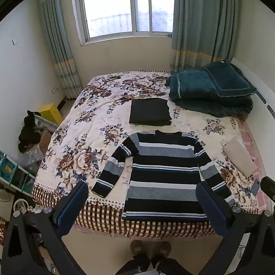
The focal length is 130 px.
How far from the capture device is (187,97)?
3.419ft

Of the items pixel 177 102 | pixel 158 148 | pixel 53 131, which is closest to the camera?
pixel 158 148

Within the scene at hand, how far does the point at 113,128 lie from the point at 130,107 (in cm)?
26.2

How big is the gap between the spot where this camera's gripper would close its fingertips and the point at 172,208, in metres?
0.617

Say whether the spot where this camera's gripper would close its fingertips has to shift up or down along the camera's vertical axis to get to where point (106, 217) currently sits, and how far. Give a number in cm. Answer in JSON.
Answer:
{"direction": "down", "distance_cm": 38.6}

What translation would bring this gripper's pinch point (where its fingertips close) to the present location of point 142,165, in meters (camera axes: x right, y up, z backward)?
(0.025, -0.133, -0.660)

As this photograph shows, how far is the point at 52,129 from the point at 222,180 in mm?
2038

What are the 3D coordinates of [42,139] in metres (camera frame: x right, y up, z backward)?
(-1.226, -0.011, -1.340)

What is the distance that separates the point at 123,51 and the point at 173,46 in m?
0.717

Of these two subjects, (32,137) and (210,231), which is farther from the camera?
(32,137)

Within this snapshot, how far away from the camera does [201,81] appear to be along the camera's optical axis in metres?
1.004

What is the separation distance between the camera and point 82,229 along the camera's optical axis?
0.647m

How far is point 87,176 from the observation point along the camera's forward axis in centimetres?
76.0

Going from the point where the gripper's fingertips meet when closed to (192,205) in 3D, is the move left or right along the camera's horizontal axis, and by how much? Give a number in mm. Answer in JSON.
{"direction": "right", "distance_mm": 303}

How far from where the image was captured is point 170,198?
64.5cm

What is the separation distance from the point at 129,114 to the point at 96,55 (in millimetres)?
1382

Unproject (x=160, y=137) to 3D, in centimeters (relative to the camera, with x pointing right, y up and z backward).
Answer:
(16.9, -0.3, -93.0)

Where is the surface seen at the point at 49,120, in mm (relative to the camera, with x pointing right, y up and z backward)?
(-1346, 273, -1646)

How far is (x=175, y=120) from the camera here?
1031mm

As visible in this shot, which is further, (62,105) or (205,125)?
(62,105)

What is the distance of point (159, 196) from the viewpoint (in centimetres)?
65.2

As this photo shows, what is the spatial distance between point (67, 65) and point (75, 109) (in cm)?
110.6

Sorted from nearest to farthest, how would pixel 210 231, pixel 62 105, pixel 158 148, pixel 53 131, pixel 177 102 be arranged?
pixel 210 231
pixel 158 148
pixel 177 102
pixel 53 131
pixel 62 105

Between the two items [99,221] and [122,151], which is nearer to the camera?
[99,221]

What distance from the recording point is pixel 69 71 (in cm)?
175.5

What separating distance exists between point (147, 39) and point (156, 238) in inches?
84.03

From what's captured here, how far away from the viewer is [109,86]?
1404mm
